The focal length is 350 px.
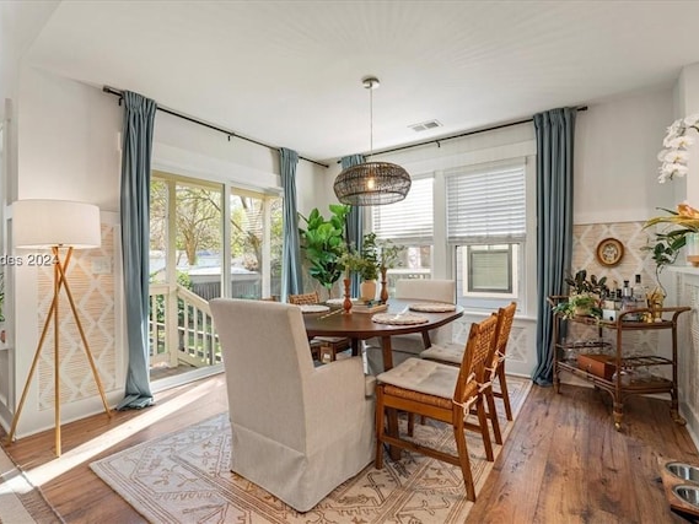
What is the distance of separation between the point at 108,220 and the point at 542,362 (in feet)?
13.6

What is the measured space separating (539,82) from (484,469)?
2.95 m

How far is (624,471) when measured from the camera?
200 cm

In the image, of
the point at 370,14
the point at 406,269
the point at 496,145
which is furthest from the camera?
the point at 406,269

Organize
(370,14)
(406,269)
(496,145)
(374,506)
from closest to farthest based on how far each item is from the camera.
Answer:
(374,506), (370,14), (496,145), (406,269)

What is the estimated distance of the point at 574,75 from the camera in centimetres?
281

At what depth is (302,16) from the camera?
214 centimetres

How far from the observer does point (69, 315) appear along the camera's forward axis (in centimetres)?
279

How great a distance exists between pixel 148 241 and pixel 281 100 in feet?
5.69

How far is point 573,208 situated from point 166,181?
4008mm

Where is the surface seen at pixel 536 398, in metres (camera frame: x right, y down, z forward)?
(1.65, 1.20, 3.11)

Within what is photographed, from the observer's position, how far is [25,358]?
2.60 meters

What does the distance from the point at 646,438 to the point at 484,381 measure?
131 centimetres

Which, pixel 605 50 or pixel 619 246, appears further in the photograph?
pixel 619 246

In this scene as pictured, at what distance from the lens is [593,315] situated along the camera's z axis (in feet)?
9.25

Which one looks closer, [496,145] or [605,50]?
[605,50]

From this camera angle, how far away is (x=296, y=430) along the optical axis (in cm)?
169

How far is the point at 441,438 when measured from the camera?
2.42 m

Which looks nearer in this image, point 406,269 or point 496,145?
point 496,145

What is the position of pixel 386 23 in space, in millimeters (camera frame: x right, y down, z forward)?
(230, -1481, 2199)

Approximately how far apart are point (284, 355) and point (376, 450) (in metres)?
0.93

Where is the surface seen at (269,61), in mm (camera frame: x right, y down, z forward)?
(-587, -1475, 2623)

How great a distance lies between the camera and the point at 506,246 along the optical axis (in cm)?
390
